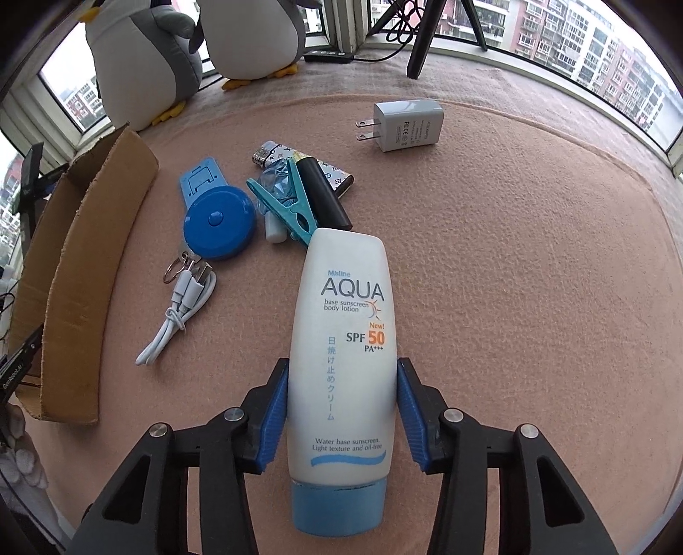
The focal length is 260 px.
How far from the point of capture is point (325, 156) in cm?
17.5

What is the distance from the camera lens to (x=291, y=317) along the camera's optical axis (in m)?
0.139

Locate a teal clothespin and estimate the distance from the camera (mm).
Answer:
(290, 200), 140 mm

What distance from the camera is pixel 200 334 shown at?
14.1 cm

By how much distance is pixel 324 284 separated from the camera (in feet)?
0.363

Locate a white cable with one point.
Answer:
[179, 307]

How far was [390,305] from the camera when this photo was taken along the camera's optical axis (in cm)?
11.7

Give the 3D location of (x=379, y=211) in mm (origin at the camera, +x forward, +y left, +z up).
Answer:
(155, -22, 52)

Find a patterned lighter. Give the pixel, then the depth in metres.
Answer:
(333, 173), 0.155 metres

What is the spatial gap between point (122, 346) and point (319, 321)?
162mm

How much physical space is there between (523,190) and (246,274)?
207 millimetres

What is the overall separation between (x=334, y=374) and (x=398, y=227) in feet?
0.315

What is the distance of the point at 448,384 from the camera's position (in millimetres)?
121

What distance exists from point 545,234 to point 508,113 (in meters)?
0.166

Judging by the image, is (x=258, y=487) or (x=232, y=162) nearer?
(x=258, y=487)

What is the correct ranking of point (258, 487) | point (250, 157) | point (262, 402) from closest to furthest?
point (262, 402) < point (258, 487) < point (250, 157)

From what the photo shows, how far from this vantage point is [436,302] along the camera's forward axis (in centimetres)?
13.5

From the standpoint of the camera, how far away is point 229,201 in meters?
0.146

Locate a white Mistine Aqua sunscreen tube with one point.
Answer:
[341,341]

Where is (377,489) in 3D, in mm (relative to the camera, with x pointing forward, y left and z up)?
(87, -14, -79)

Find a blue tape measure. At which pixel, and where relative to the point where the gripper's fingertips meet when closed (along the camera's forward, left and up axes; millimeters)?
[220,228], offset (15, 76, 78)

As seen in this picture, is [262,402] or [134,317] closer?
[262,402]

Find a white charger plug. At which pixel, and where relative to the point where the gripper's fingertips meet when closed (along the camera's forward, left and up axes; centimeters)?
[405, 126], offset (2.0, -4.2, 15.3)
